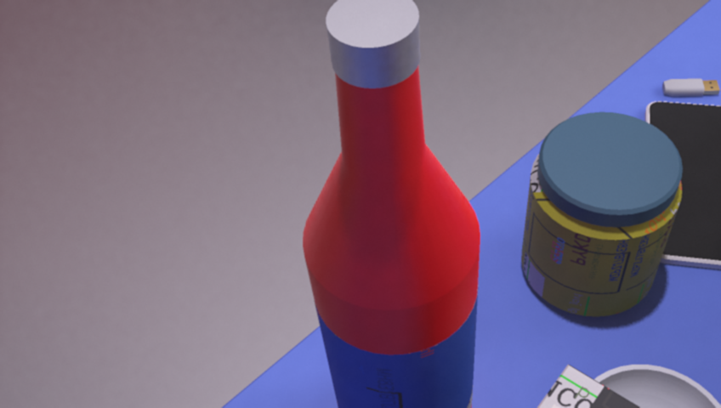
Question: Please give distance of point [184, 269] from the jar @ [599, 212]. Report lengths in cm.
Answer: 104.5 centimetres

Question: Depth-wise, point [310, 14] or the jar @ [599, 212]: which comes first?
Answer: The jar @ [599, 212]

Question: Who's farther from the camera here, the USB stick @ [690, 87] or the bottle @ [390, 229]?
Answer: The USB stick

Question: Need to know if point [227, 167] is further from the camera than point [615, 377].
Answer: Yes

